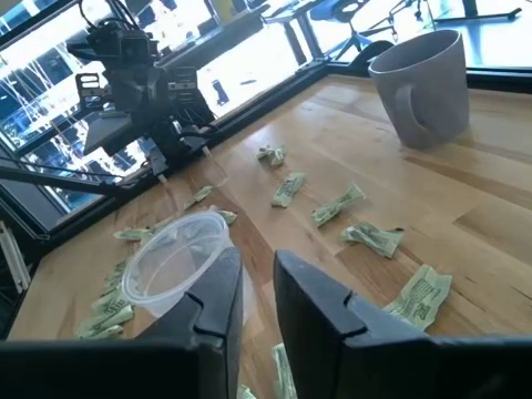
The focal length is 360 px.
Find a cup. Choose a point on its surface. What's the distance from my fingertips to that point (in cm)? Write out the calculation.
Where the fingertips would meet: pixel (262, 261), depth ~ 10.9 cm
Cup: pixel (417, 71), depth ~ 33.7 cm
Forward = object depth - fingertip depth = 33.7 - 10.9 = 22.8 cm
Right of the fingertips ~ 16.9 cm
Down from the fingertips ~ -14.0 cm
Straight-line distance = sqrt(forward**2 + right**2 + down**2) = sqrt(22.8**2 + 16.9**2 + (-14.0)**2) = 31.6 cm
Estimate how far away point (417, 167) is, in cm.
37.5
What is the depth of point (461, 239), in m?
0.280
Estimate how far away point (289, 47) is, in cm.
279.7
